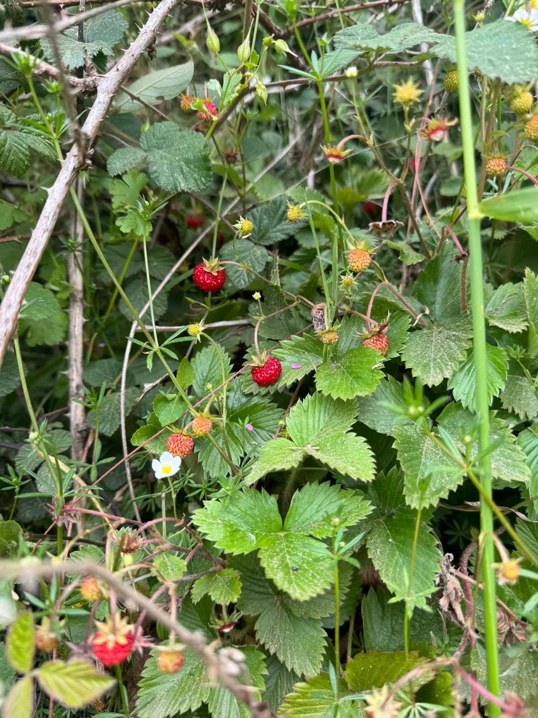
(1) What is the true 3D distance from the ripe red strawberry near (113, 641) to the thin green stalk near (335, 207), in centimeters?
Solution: Approximately 19.1 centimeters
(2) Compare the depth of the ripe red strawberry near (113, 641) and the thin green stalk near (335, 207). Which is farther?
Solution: The thin green stalk
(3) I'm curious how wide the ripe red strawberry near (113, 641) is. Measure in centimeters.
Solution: Approximately 1.1 centimeters
